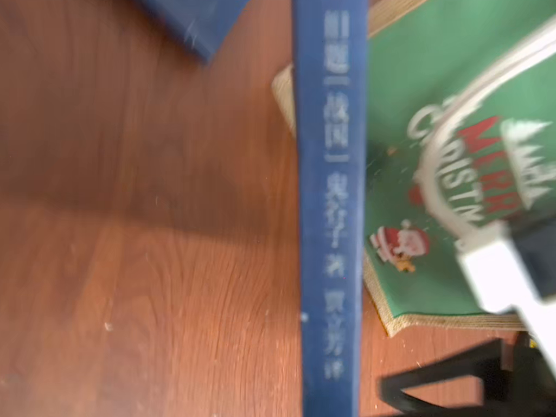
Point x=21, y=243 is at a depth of 203 mm.
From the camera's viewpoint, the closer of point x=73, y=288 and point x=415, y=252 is point x=73, y=288.
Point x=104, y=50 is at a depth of 243 mm.
